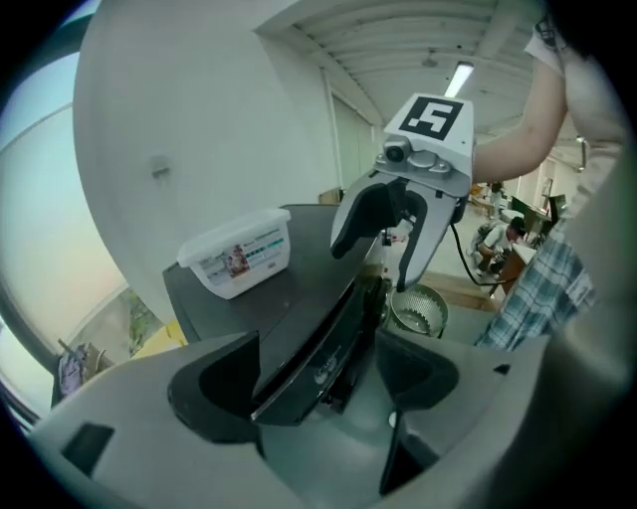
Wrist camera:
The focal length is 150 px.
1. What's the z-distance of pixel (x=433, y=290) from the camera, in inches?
26.7 in
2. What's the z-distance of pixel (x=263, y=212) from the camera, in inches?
9.5 in
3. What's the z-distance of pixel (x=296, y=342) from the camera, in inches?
6.0 in
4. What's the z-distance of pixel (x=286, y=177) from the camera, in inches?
44.3 in
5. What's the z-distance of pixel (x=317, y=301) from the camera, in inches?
7.7 in
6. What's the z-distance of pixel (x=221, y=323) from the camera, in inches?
7.2 in
